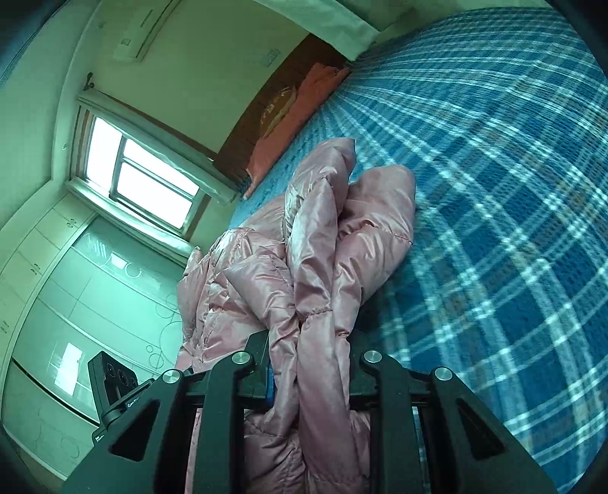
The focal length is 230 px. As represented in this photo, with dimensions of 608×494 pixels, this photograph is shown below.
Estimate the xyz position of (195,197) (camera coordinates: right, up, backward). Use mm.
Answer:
(-1145, 573, -2142)

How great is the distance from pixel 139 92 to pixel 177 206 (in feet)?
4.375

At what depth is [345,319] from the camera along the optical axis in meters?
0.088

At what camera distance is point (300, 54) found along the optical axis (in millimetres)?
1242

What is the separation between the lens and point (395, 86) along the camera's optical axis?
0.328 metres

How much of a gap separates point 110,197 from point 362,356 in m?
3.103

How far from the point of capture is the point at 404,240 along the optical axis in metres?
0.112

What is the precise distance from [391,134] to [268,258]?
246 millimetres

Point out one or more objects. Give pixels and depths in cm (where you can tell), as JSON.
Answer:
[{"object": "jacket", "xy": [315, 236], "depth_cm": 9.9}, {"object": "bright window", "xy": [140, 175]}, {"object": "plaid cover", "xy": [494, 190]}]

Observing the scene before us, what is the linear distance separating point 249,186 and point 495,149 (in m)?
1.574

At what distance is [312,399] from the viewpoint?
0.224 ft

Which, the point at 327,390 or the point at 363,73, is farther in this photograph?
the point at 363,73

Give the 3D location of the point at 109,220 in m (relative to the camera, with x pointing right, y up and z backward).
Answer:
(-2.348, 0.396, -2.005)

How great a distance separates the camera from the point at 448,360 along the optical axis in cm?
9.6

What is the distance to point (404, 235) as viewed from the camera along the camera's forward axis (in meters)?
0.113

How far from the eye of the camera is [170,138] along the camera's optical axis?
1556 mm

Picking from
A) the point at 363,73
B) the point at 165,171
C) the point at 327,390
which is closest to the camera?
the point at 327,390

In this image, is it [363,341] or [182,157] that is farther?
[182,157]
